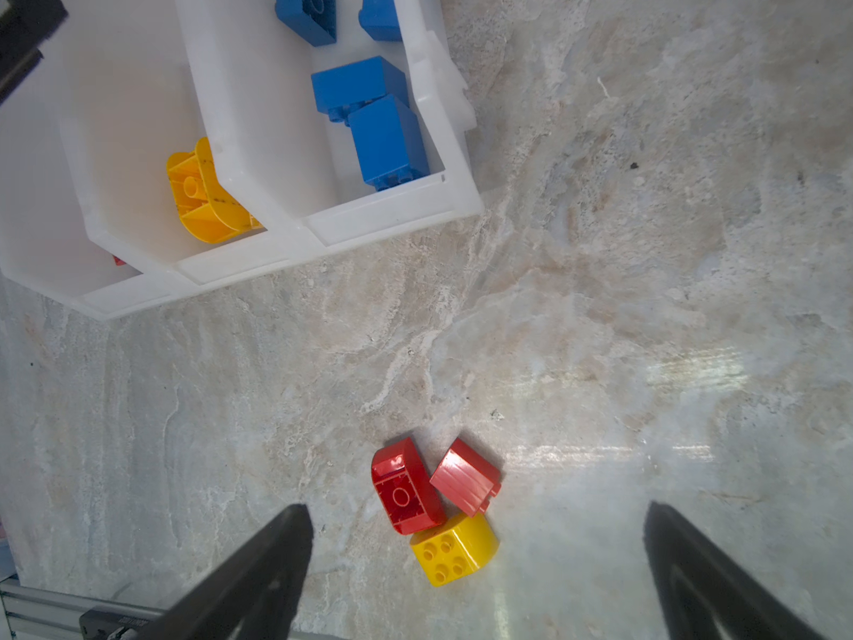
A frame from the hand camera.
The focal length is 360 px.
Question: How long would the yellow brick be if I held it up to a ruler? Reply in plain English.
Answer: The physical length of the yellow brick comes to roughly 56 mm.

